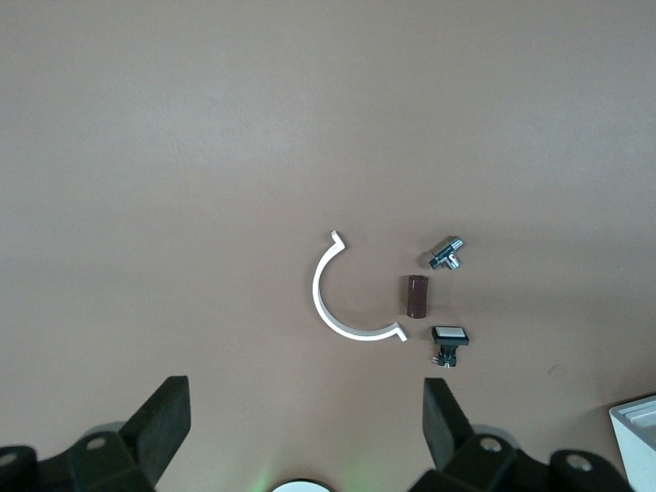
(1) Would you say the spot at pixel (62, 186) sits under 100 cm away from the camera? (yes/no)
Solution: Yes.
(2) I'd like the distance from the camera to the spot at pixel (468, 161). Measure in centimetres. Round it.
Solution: 58 cm.
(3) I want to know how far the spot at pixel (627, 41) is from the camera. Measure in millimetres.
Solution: 536 mm.
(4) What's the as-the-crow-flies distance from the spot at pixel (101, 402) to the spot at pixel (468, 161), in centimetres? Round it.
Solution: 72 cm.
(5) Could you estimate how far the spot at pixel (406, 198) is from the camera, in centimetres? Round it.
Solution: 59 cm.
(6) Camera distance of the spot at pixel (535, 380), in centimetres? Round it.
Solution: 64 cm.
